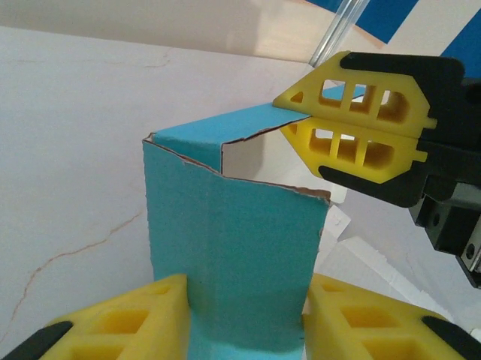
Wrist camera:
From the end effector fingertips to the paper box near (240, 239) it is 27 millimeters.
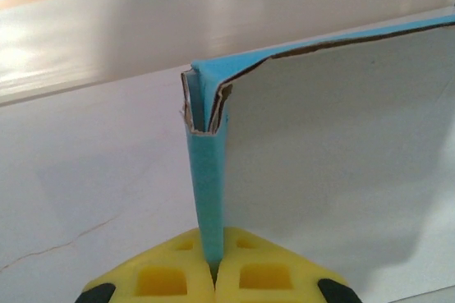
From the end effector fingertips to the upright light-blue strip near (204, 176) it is 41 millimeters.
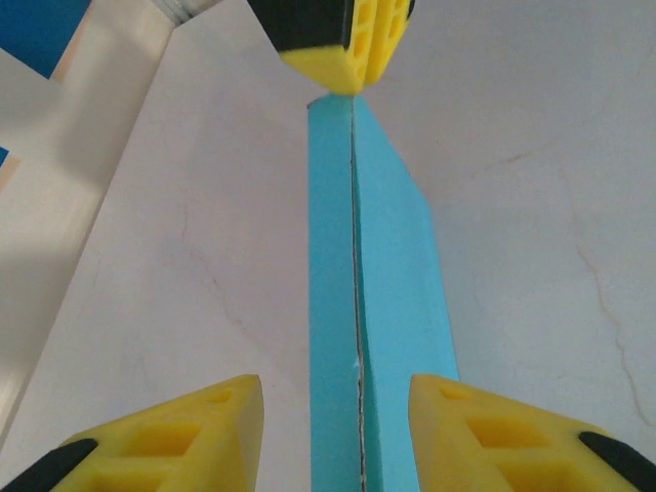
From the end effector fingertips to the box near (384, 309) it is 78 millimeters.
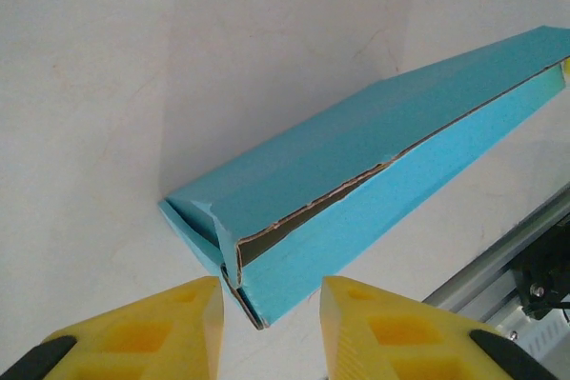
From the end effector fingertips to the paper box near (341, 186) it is 54 millimeters.
